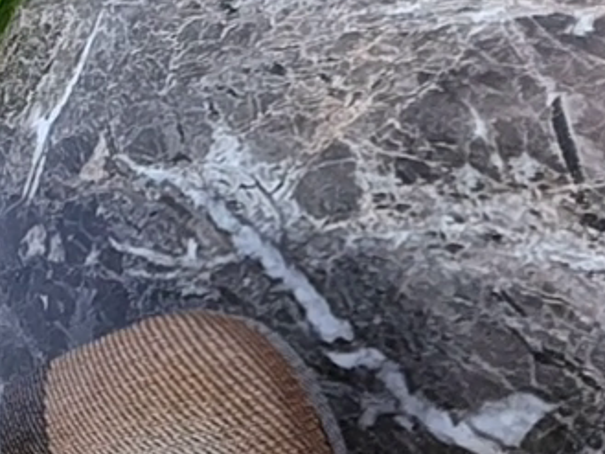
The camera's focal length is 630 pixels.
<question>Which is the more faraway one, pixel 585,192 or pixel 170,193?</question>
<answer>pixel 170,193</answer>
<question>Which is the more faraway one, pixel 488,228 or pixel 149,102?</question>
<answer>pixel 149,102</answer>
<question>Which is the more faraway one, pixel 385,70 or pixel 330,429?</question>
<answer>pixel 385,70</answer>
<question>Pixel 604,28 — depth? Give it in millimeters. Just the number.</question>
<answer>104</answer>
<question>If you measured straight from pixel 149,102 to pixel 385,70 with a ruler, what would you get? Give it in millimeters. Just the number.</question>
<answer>74</answer>
